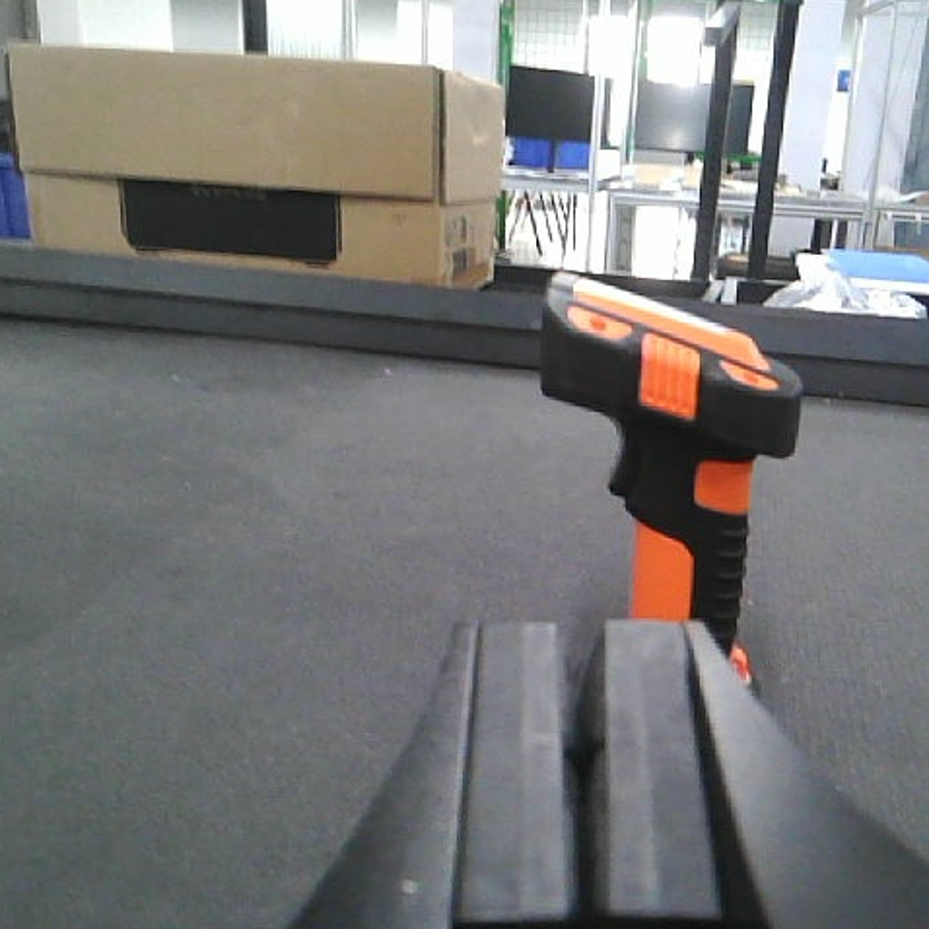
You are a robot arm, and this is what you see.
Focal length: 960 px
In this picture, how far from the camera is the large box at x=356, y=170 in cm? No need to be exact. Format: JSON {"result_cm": 101}
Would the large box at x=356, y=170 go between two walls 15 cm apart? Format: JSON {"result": false}
